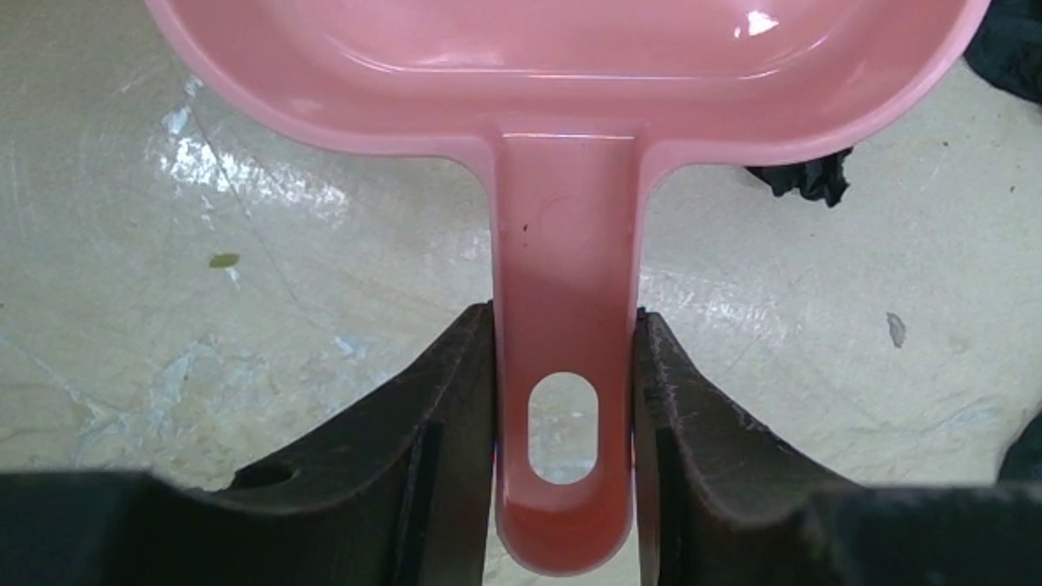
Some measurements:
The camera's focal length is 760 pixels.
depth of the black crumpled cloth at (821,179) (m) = 0.23
